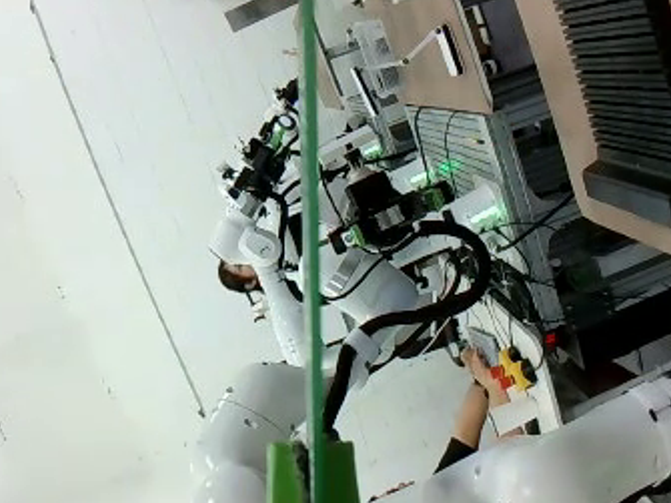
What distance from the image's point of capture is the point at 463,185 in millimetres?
2217

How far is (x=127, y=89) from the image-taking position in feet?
15.70

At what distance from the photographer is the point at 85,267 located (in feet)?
16.60

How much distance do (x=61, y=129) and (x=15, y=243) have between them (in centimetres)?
91.6

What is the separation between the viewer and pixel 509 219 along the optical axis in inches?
71.85

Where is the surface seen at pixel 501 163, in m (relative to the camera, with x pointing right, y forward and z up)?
(0.424, 1.800, 0.226)

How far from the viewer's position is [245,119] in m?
5.00

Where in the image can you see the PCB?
(311, 251)

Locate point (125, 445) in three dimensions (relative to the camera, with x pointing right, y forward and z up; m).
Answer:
(-1.685, 5.490, -1.558)

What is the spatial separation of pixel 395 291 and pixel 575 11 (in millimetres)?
489

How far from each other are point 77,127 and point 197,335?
1.78m

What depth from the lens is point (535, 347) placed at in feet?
6.35

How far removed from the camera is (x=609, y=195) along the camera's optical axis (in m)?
0.69

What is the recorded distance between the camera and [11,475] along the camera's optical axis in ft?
17.56

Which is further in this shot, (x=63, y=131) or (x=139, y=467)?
(x=139, y=467)

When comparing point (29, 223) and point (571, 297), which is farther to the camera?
point (29, 223)

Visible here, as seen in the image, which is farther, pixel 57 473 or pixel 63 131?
pixel 57 473

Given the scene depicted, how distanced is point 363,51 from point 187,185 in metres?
2.41
